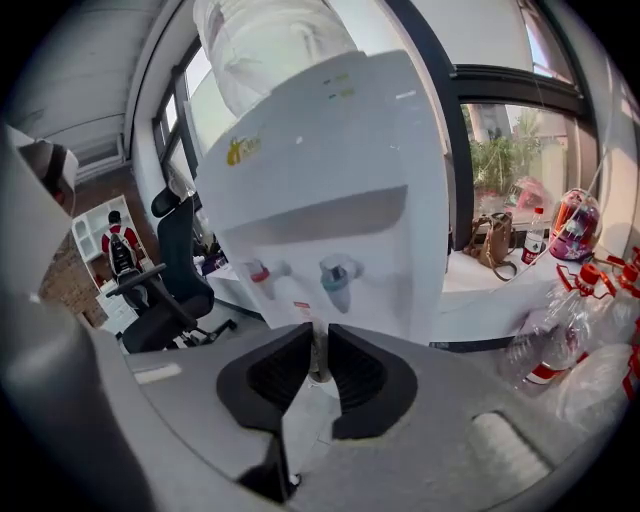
- the red tap @ column 263, row 272 depth estimate (mm): 188
- Euclidean the spot at column 354, row 356–the red tap @ column 263, row 272 (mm): 153
- the spot at column 227, row 150 z distance from camera (mm): 124
- farther from lens, the spot at column 345, row 135 or the spot at column 427, row 354: spot at column 345, row 135
